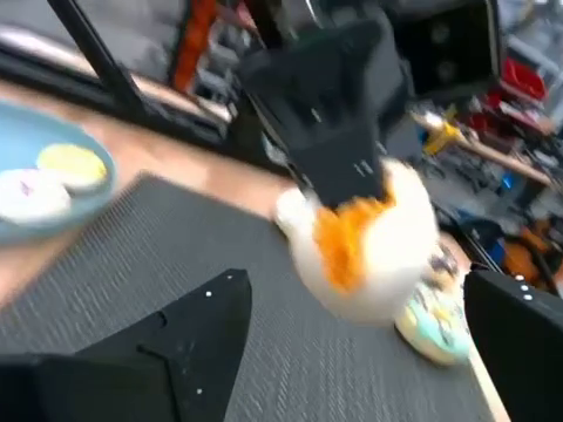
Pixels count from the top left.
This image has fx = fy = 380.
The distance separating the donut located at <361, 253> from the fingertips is 0.9 cm.
